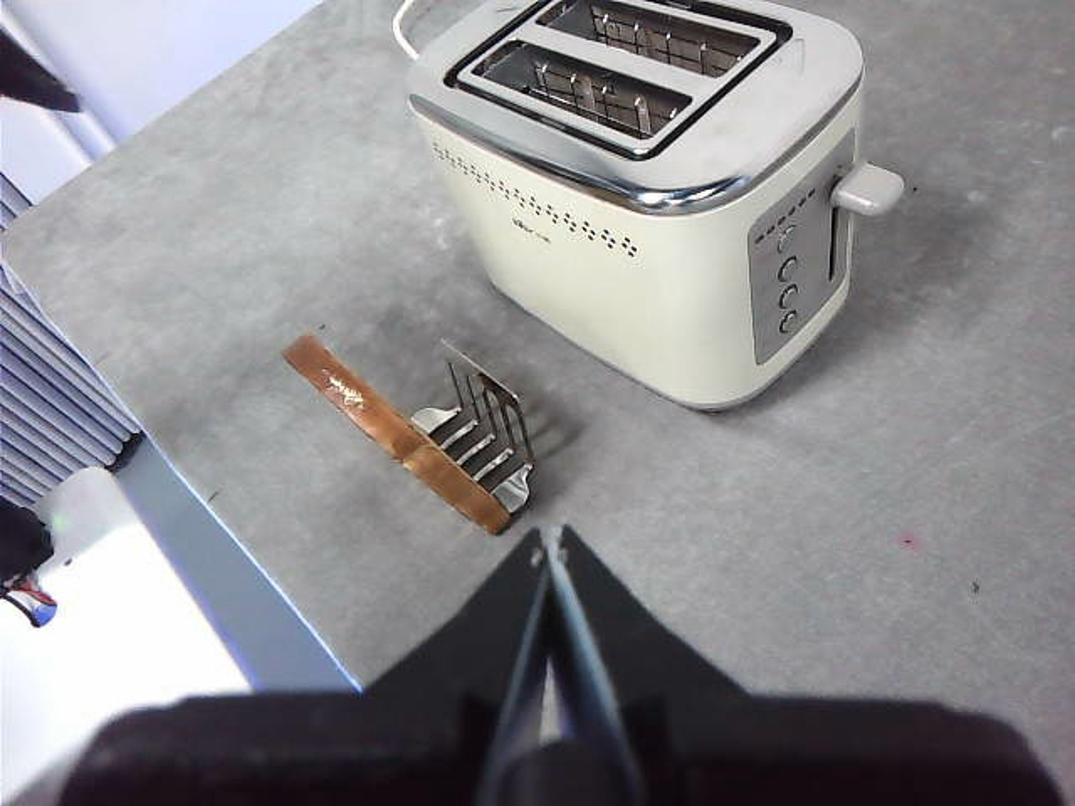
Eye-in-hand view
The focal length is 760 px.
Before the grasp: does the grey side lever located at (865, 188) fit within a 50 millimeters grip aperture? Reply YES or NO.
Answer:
YES
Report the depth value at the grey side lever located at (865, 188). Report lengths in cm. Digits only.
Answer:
36.8
